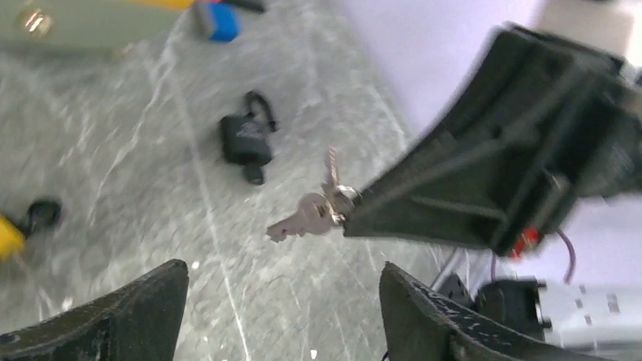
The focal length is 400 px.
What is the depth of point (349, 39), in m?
0.68
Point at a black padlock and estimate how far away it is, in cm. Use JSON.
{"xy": [243, 133], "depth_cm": 43.6}
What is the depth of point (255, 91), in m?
0.50
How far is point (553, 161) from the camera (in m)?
0.18
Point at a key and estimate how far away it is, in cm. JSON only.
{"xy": [312, 221], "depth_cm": 20.0}
